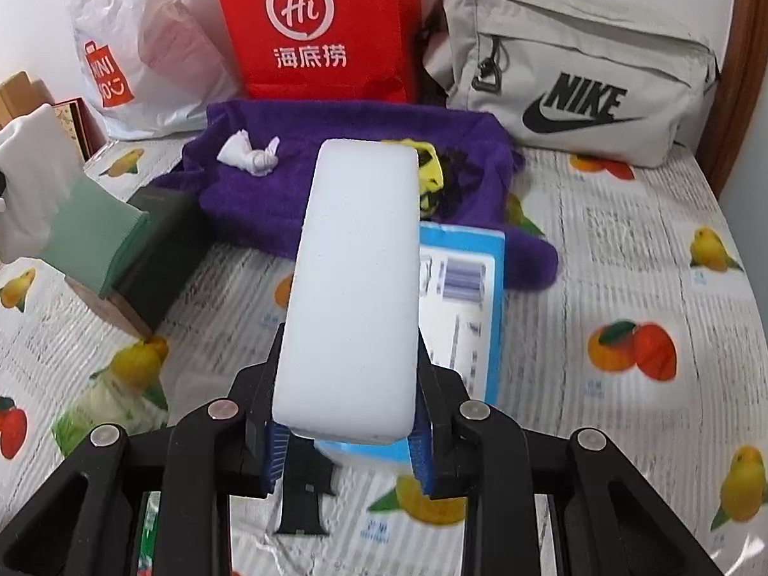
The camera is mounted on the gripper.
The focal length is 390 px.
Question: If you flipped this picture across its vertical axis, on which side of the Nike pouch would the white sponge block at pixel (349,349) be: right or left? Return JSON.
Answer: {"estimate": "right"}

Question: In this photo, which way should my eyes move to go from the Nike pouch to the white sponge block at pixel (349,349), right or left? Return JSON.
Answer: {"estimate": "left"}

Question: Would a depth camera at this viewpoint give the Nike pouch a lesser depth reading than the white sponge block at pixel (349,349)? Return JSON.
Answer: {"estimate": "no"}

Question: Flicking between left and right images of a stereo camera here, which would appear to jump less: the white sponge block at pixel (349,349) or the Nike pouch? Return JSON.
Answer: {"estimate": "the Nike pouch"}

